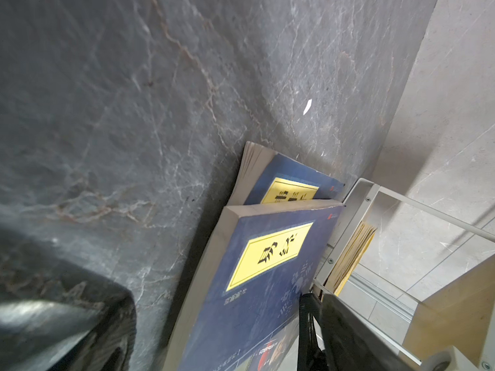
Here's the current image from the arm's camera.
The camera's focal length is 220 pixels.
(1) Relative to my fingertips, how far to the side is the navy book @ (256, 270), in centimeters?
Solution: 1.6 right
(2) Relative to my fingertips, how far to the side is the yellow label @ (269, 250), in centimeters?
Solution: 2.4 right
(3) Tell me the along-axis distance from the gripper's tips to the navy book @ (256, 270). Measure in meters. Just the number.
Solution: 0.033
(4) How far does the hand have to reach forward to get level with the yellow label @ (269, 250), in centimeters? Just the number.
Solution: 3.9
